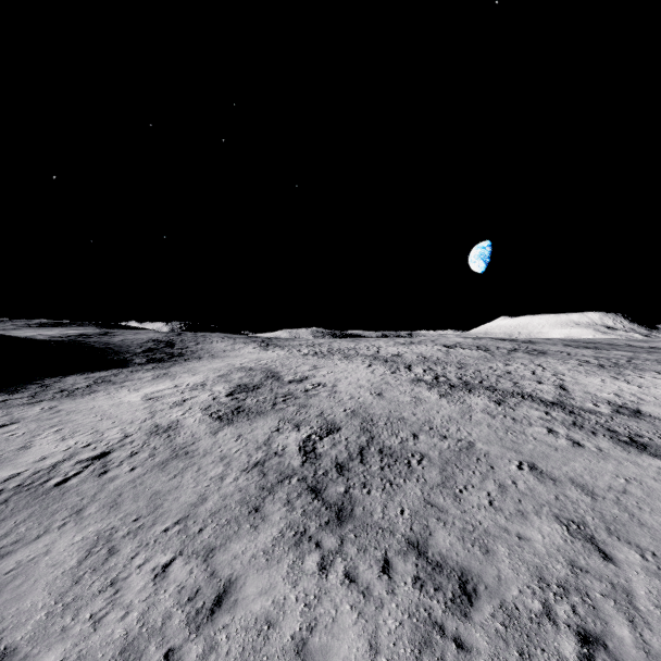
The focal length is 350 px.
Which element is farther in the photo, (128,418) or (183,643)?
(128,418)

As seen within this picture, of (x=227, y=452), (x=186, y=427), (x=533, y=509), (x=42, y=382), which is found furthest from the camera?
(x=42, y=382)

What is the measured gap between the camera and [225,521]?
1092cm

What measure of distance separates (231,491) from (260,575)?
4.26 m

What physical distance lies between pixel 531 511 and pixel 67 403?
30.0m

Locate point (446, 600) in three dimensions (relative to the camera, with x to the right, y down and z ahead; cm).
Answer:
(268, 629, 786)

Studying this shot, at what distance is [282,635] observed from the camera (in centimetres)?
717

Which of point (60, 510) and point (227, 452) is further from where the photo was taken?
point (227, 452)

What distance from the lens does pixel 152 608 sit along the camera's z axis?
25.9 ft

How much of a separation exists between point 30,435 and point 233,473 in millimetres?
12978

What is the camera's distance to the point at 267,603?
7923mm

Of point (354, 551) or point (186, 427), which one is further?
point (186, 427)

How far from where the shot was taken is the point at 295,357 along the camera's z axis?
51.0 m

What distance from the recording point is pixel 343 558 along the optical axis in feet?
30.3

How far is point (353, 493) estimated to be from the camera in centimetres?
1235

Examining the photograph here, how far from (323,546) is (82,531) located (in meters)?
7.39

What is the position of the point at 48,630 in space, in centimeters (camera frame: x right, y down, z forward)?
(-605, 647, 742)

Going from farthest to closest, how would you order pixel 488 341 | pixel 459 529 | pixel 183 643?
pixel 488 341 > pixel 459 529 > pixel 183 643

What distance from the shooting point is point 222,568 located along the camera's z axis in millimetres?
9027

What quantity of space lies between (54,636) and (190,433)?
441 inches

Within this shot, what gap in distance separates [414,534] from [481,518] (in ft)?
7.72

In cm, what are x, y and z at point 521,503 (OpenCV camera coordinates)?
(638, 584, 1138)

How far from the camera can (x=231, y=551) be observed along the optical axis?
31.5ft
